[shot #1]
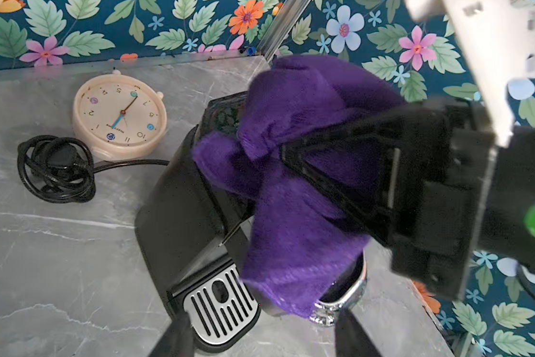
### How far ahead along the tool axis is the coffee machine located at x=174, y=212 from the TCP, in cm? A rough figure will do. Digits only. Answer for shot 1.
21

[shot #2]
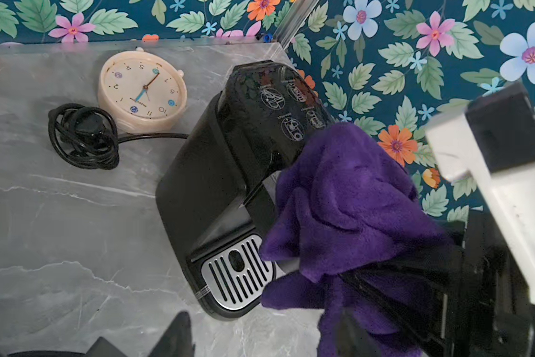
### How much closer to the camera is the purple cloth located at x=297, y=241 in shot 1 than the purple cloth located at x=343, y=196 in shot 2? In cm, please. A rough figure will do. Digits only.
4

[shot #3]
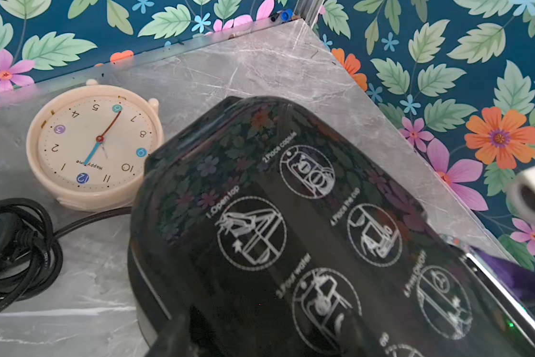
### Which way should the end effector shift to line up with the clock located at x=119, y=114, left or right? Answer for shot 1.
left

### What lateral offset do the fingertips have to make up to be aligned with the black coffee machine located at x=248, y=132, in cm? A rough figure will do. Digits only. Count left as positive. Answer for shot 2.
2

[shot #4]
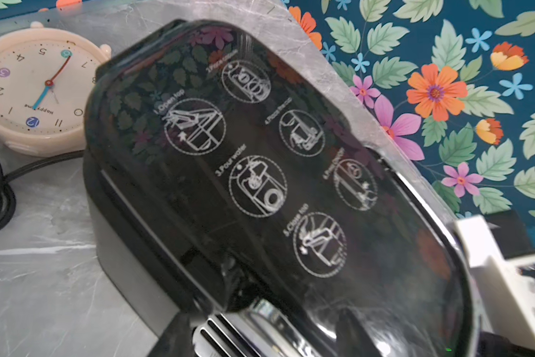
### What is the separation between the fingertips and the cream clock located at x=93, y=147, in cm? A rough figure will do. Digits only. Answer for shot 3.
29

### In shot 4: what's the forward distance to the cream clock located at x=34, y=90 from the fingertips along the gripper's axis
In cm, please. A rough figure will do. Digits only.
24

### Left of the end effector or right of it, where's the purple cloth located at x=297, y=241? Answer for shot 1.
right

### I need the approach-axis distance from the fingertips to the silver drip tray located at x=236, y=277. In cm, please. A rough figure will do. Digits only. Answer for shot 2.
24

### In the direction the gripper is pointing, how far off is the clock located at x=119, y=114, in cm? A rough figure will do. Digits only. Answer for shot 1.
37

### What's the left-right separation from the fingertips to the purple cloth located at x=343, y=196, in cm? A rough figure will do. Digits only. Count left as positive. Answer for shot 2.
-5

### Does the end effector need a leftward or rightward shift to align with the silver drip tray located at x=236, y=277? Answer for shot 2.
left

